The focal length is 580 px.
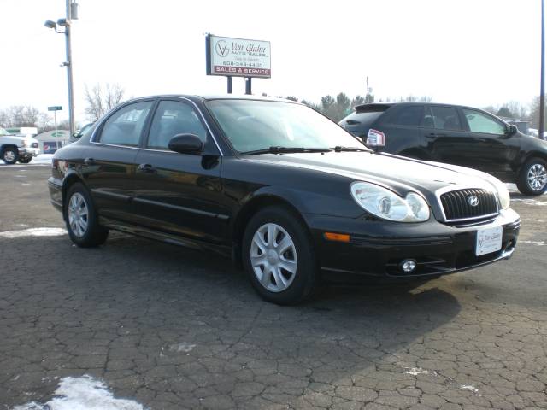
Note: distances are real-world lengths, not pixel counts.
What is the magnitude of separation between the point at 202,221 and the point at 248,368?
171cm

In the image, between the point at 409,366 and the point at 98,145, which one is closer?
the point at 409,366

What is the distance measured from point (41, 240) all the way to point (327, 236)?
13.5 feet

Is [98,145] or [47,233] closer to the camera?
[98,145]

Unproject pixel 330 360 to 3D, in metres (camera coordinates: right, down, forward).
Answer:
(0.31, 0.83, 3.11)

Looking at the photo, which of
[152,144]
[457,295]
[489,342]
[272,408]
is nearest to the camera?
[272,408]

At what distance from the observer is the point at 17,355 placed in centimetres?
319

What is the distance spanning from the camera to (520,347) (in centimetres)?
329

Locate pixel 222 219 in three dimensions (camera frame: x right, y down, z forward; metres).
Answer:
(-0.38, 0.11, 4.32)

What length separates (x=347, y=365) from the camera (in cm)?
304

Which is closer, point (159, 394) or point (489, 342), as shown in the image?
point (159, 394)

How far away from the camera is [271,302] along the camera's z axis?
4047 millimetres

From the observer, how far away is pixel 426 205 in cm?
368

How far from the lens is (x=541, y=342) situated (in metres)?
3.37

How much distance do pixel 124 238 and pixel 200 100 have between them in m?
2.40

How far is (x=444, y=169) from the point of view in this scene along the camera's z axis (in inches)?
175

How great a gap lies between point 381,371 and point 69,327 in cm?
196

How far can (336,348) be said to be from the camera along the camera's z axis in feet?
10.7

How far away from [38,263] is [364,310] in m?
3.17

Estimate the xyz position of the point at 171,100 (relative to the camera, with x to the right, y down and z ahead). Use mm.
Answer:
(-904, -926, 5109)

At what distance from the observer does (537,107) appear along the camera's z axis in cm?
7631

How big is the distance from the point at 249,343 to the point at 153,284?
5.02 feet

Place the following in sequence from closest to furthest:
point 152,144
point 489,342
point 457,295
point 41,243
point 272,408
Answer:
1. point 272,408
2. point 489,342
3. point 457,295
4. point 152,144
5. point 41,243
